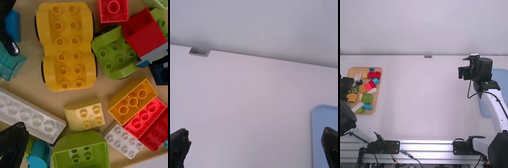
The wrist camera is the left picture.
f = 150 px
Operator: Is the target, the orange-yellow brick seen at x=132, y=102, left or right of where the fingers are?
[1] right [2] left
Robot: [1] right
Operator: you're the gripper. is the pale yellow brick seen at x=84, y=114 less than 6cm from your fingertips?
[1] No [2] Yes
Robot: [1] No
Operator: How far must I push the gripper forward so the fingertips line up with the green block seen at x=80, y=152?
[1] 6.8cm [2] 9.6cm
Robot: [1] 6.8cm
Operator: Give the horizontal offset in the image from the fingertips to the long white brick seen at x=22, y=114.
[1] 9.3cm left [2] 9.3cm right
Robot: [1] 9.3cm left
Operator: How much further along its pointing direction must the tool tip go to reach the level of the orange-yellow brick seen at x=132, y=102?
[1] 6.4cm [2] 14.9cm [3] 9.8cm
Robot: [3] 9.8cm
